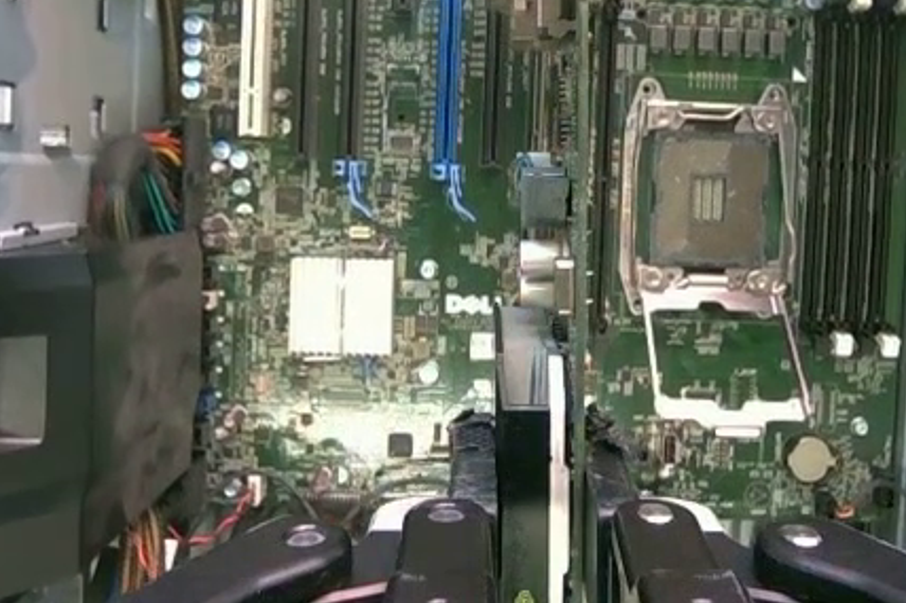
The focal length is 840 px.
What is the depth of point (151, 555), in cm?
30.7
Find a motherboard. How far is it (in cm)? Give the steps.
Pixel: (390, 136)
Edge pixels: (210, 150), (905, 180)
Size in pixels = √((905 − 210)² + (180 − 150)²) = 696 px
Actual size ≈ 30.3 cm
Depth = focal length × actual size / size in pixels = 840 × 30.3 / 696 = 36.6 cm
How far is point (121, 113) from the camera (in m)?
0.32
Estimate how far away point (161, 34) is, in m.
0.35
